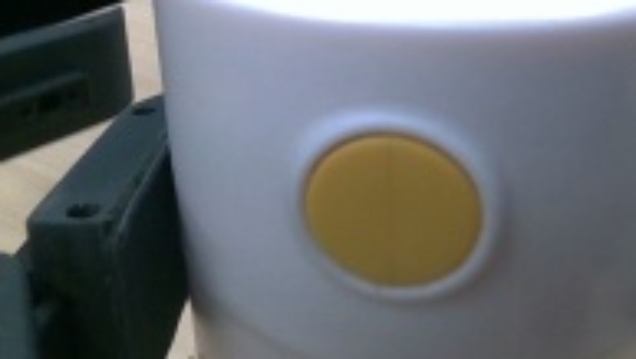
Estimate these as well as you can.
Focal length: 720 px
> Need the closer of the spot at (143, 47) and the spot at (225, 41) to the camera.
the spot at (225, 41)
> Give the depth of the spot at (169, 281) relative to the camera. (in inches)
3.4 in
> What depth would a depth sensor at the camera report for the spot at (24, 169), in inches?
12.2 in
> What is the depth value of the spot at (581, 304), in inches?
2.6 in
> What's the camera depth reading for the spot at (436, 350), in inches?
2.7 in
